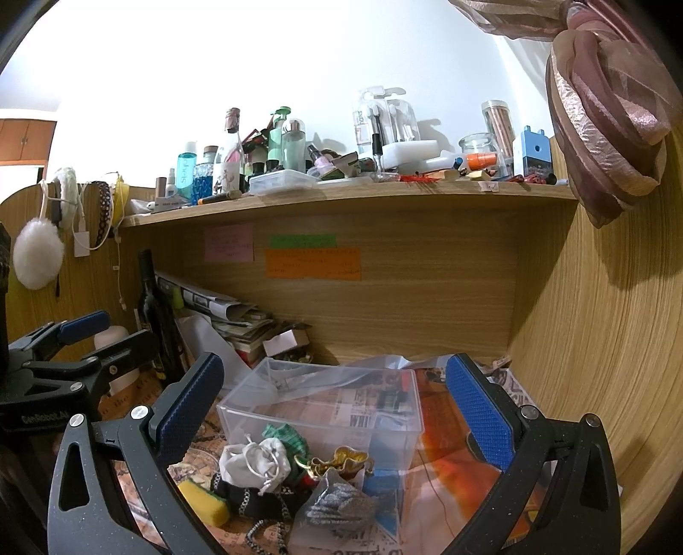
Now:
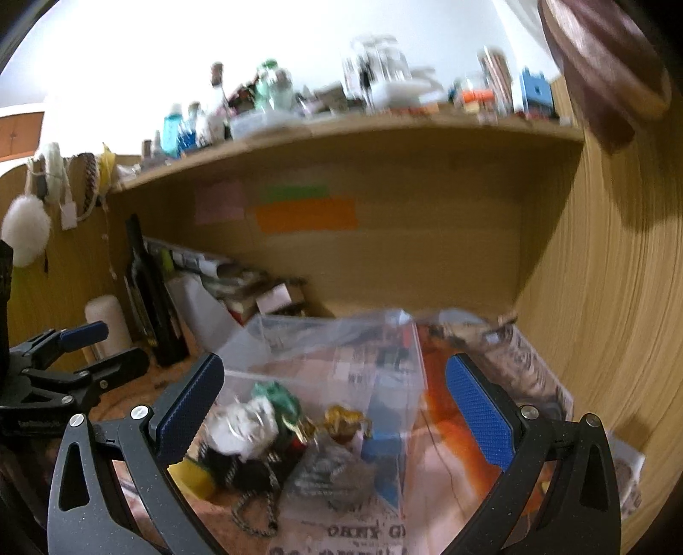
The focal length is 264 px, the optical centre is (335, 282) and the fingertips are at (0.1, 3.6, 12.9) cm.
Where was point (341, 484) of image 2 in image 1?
[347, 514]
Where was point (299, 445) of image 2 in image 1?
[309, 481]
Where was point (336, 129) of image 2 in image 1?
[349, 193]
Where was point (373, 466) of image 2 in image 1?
[375, 499]
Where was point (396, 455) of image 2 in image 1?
[394, 490]
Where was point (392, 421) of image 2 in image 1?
[391, 460]
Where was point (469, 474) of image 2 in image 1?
[461, 507]
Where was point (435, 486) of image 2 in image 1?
[430, 516]
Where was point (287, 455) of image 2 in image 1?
[298, 489]
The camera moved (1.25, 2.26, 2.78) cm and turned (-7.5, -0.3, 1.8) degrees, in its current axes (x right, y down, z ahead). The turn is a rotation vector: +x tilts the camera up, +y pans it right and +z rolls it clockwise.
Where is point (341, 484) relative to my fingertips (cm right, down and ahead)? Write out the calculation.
In image 1: (347, 514)
Lens distortion: too large to triangulate
Estimated depth: about 18.6 cm
Right of the camera: about 0.6 cm
Down from the camera: about 18.0 cm
From the fingertips = (right, down, depth) - fingertips = (0.6, 18.0, 18.6) - (0.1, 3.6, 12.9) = (0.5, 14.4, 5.7) cm
Between the fingers? no
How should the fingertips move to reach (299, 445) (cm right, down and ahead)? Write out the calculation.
In image 1: (309, 481)
Lens distortion: large, but it has little effect on this depth
With the camera's turn undone = (309, 481) rotated by (7.5, 0.3, -1.8) degrees = (318, 432)
Parallax in x = 318 - 299 = 19 px
Pixels from centre = 318 - 335 = -17 px
Depth = (focal length * move right - pixels from centre * move ahead) / parallax = (264 * 1.25 - (-17) * 2.78) / 19 = (330 - (-47.26)) / 19 = 377.26 / 19 = 19.9 cm
Right of the camera: about -3.1 cm
Down from the camera: about 14.3 cm
From the fingertips = (right, down, depth) - fingertips = (-3.1, 14.3, 19.9) - (0.1, 3.6, 12.9) = (-3.2, 10.7, 7.0) cm
Between the fingers? no
